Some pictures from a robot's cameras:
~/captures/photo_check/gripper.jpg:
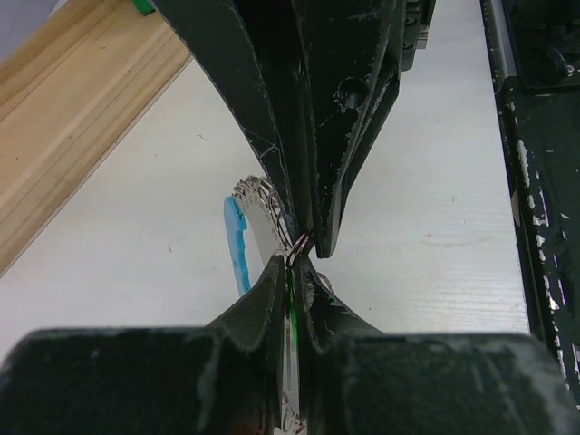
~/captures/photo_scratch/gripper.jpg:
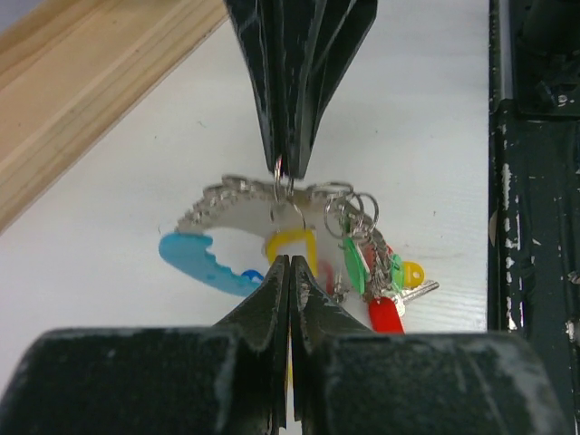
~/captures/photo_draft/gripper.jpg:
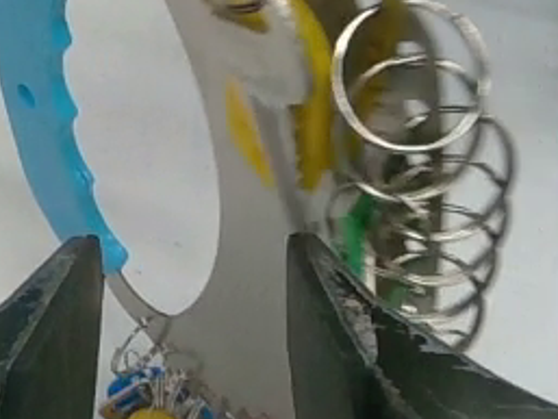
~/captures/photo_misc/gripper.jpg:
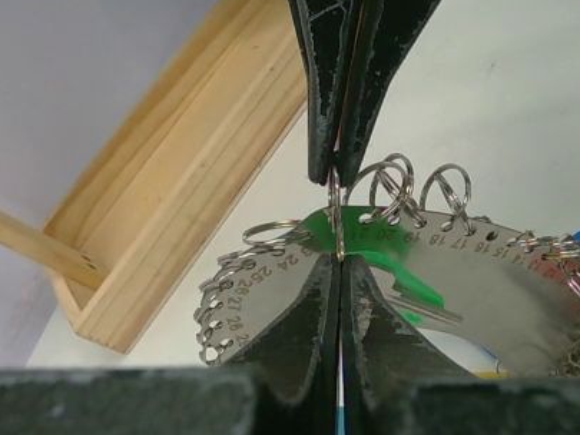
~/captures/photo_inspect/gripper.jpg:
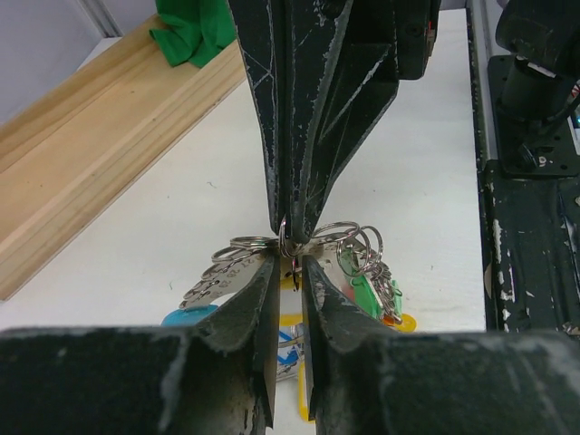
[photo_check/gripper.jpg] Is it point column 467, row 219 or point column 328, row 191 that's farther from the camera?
Point column 467, row 219.

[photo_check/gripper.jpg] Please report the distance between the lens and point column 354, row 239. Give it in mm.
Approximately 305 millimetres.

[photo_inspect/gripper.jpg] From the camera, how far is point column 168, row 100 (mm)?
Approximately 469 millimetres.

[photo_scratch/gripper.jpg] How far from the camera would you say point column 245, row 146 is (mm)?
Approximately 385 millimetres.

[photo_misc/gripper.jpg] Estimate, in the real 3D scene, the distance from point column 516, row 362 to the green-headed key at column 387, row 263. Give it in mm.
Approximately 97 millimetres.

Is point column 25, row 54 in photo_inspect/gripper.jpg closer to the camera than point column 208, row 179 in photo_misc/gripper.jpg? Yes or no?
No.

